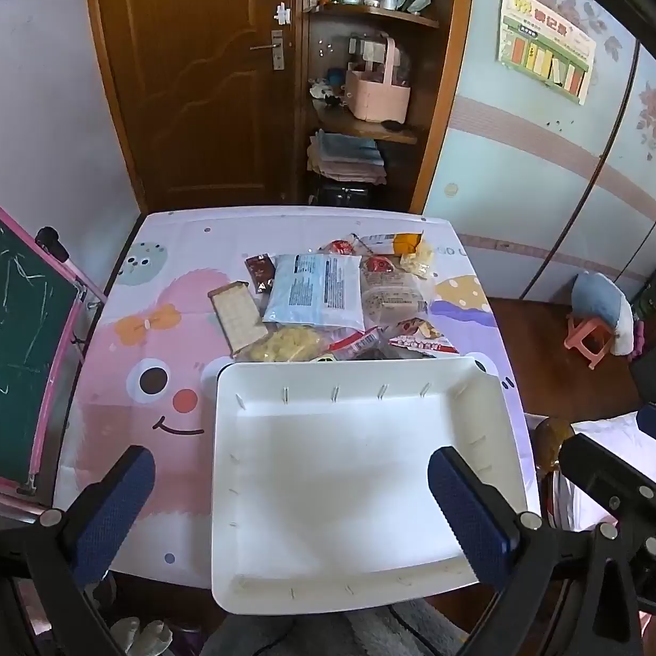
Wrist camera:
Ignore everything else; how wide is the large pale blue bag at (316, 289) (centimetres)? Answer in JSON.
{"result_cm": 12.2}
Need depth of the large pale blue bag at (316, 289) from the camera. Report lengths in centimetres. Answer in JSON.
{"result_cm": 43.7}
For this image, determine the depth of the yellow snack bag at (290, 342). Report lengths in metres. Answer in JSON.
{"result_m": 0.408}
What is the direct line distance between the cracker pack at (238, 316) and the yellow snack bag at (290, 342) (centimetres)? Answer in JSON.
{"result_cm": 10.0}
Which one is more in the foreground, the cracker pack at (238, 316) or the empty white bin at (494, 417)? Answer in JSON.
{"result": "empty white bin"}
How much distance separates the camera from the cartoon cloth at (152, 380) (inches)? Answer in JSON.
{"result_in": 16.6}
